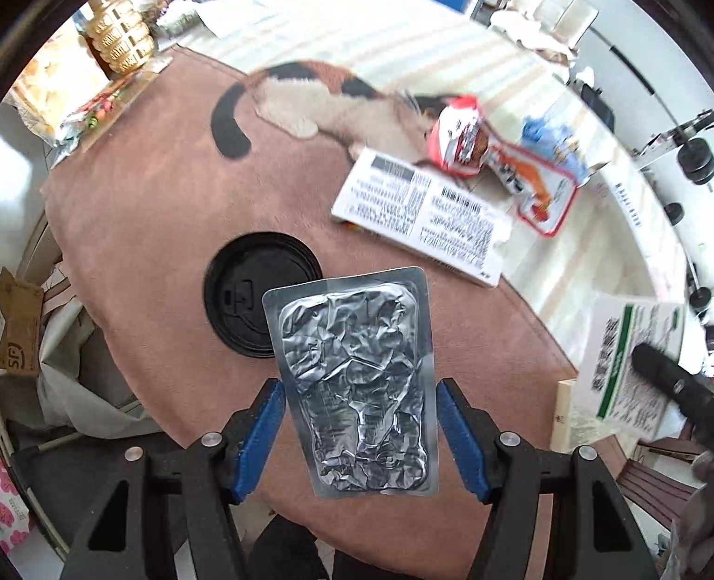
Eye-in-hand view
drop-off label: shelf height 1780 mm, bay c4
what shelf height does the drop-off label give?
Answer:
1780 mm
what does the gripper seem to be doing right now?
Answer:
picking up or holding a foil pack
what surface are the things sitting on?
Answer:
they're on a brown mat laid over a pale striped tabletop.
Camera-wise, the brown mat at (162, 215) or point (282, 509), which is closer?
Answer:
Point (282, 509)
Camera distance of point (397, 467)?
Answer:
10.9 cm
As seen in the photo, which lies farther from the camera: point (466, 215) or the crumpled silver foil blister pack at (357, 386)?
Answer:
Point (466, 215)
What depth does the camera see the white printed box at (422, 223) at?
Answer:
23.3 cm
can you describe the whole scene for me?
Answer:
a gripper with blue pads is around a silver foil pack above a brown mat with a cat picture on it. a round black lid, a white printed box and some snack-like packets are nearby. there's more clutter around the edges, including another gripper arm at the right by a white label with green on it.
